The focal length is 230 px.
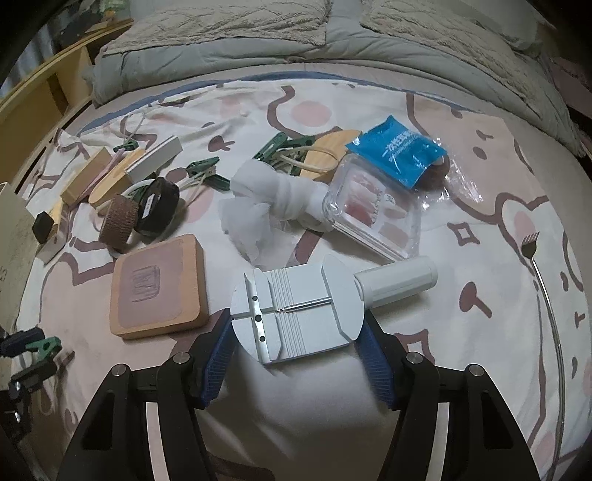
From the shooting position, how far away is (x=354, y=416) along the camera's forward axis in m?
0.10

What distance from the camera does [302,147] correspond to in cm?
17.8

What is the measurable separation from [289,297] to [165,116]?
30.6 cm

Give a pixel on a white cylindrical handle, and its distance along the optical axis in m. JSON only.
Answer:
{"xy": [395, 282], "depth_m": 0.107}

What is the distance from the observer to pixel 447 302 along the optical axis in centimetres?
12.6

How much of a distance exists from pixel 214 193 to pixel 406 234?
152 millimetres

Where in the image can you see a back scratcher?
[533,255]

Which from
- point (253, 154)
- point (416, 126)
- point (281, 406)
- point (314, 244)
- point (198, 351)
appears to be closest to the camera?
point (198, 351)

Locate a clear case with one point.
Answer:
[373,218]

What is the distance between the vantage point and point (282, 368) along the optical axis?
11.2cm

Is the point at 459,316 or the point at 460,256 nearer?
the point at 459,316

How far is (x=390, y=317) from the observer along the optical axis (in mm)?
124

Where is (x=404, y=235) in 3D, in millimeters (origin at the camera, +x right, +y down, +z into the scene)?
(76, -14, 150)

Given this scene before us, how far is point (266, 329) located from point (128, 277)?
0.353ft

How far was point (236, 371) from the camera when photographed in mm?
111

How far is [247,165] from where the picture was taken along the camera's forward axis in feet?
0.45

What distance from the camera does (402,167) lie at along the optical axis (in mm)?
151

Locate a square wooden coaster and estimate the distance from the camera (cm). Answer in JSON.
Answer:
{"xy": [159, 287], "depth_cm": 12.2}

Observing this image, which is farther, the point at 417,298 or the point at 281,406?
the point at 417,298

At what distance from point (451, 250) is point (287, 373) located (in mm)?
143

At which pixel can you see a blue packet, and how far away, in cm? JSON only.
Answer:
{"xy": [399, 152], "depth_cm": 15.2}

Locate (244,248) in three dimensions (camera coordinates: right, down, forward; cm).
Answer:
(-3.2, -0.4, 13.5)
